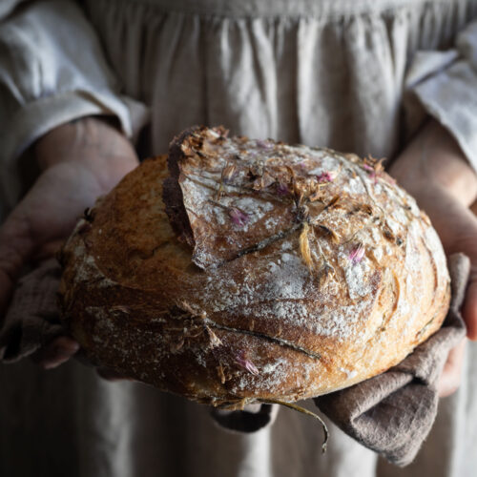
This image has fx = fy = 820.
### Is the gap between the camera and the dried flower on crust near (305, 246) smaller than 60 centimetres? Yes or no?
Yes.

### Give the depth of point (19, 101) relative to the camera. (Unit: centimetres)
Approximately 68.4 centimetres.

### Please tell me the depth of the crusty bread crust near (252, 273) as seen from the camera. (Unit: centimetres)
Approximately 47.7 centimetres.

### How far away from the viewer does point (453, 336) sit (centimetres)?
Approximately 54.5 centimetres.

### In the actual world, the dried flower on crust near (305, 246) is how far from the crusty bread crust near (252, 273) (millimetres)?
Approximately 35 millimetres.

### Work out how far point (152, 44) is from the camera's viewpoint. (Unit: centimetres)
Approximately 68.7 centimetres.

